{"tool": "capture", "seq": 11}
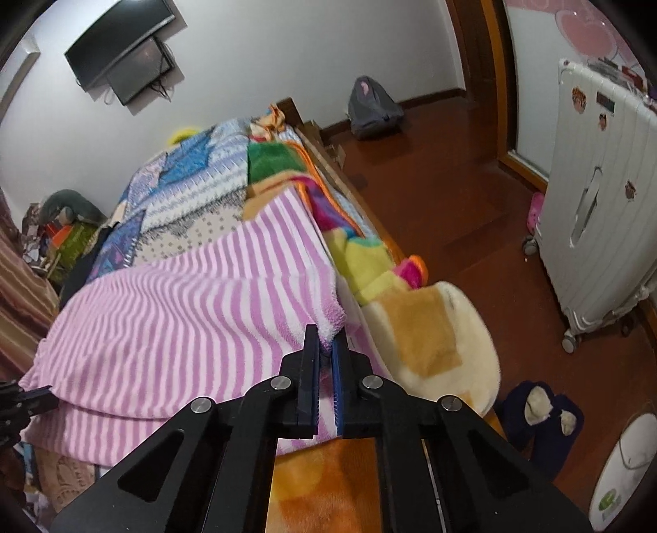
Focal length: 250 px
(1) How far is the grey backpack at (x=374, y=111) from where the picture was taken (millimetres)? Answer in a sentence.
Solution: The scene depth at the grey backpack at (x=374, y=111) is 1204 mm.
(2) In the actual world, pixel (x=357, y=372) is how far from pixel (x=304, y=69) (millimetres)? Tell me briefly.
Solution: Straight-line distance, pixel (x=357, y=372) to pixel (x=304, y=69): 1705 mm.
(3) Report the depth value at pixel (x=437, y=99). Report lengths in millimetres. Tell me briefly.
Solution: Pixel (x=437, y=99) sits 1458 mm from the camera.
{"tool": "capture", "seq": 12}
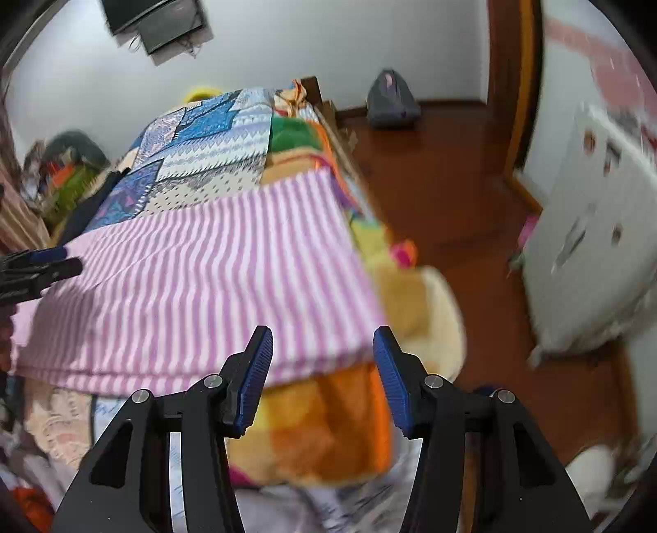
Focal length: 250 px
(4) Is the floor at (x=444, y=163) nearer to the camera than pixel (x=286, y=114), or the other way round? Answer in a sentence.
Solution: Between the floor at (x=444, y=163) and pixel (x=286, y=114), the nearer to the camera turns out to be pixel (x=286, y=114).
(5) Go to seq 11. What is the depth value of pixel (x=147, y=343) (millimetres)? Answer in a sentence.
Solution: Seen from the camera, pixel (x=147, y=343) lies at a depth of 190 mm.
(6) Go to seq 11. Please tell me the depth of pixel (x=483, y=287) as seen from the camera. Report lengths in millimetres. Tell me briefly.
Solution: The photo places pixel (x=483, y=287) at a depth of 640 mm.
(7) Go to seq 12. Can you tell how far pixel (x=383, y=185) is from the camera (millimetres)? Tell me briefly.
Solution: The depth of pixel (x=383, y=185) is 1036 mm.
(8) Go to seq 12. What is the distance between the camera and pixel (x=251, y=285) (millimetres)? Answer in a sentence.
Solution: From the look of it, pixel (x=251, y=285) is 195 mm from the camera.
